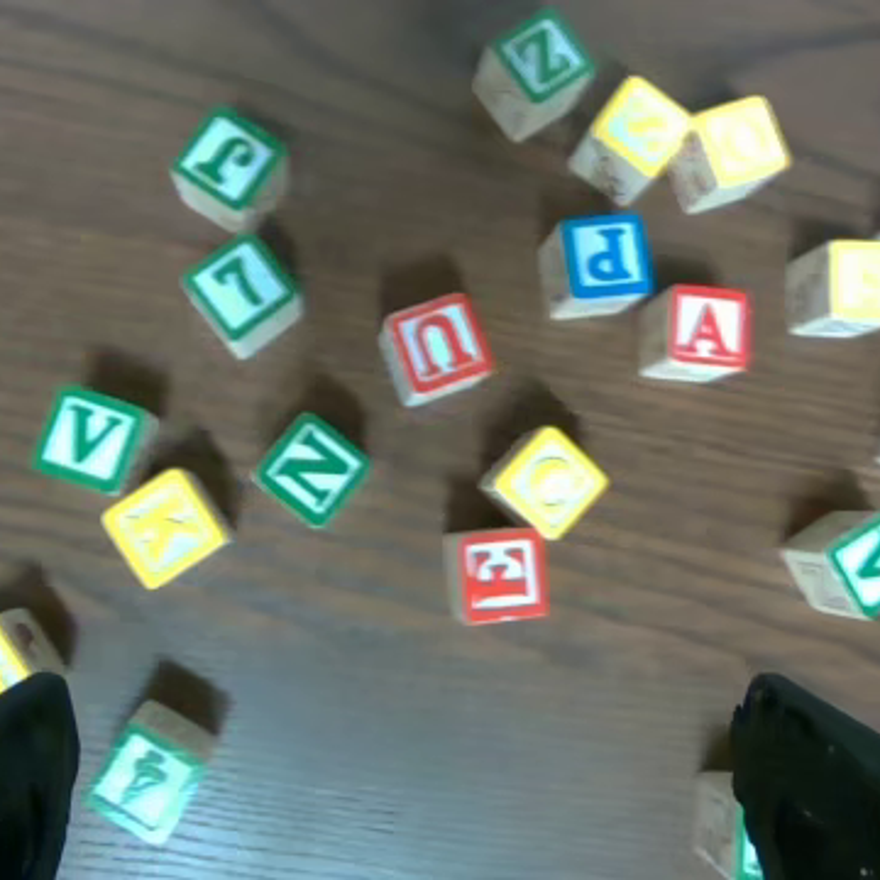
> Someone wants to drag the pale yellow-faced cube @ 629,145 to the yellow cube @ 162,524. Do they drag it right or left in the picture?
left
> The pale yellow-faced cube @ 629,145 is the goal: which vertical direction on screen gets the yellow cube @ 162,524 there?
up
